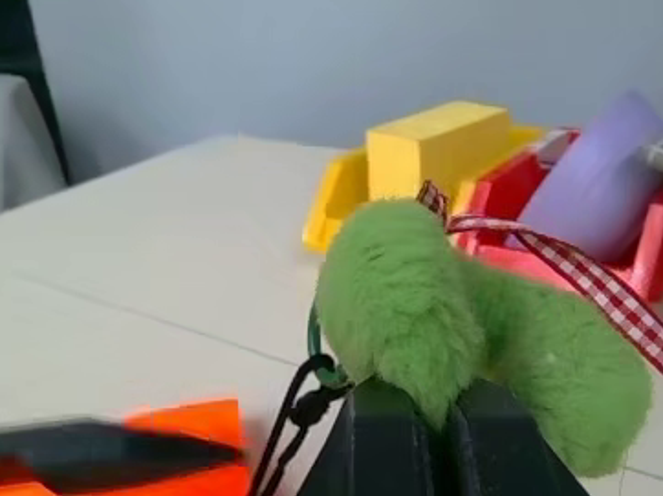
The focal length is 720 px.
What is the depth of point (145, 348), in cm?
46.5
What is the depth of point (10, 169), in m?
1.158
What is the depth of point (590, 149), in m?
0.413
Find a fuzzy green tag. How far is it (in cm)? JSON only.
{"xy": [475, 328], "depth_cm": 9.8}
